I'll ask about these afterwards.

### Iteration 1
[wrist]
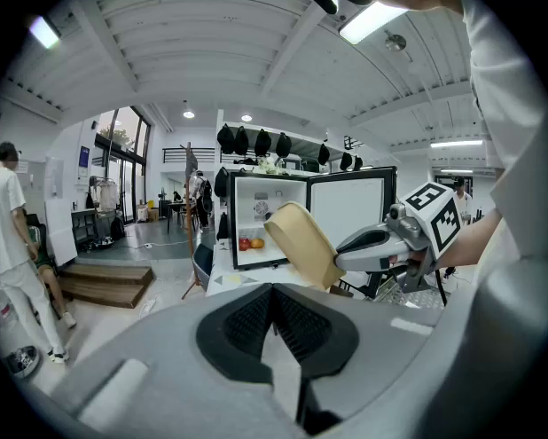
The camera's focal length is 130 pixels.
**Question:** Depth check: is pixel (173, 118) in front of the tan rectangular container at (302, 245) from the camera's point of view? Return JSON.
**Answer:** {"answer": false}


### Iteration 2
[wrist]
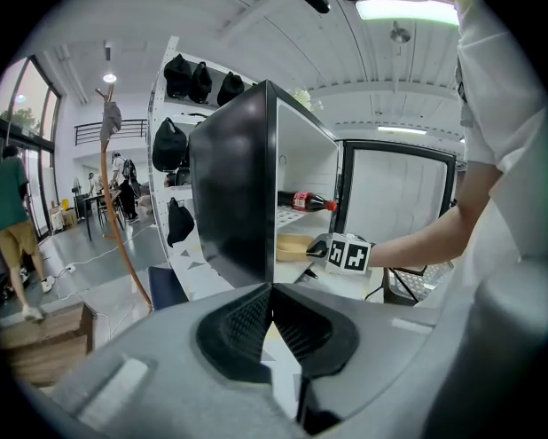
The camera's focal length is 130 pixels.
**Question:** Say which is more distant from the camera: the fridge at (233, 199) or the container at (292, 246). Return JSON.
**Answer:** {"answer": "container"}

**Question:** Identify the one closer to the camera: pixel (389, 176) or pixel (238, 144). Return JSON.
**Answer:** {"answer": "pixel (238, 144)"}

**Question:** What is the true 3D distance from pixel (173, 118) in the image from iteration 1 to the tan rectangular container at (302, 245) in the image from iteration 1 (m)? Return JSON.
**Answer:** {"answer_m": 7.2}

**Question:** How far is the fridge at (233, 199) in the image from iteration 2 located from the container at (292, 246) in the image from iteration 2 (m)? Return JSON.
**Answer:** {"answer_m": 0.3}

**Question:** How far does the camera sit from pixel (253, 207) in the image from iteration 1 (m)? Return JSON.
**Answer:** {"answer_m": 0.8}

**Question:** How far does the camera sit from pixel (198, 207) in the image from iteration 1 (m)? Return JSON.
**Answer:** {"answer_m": 3.5}

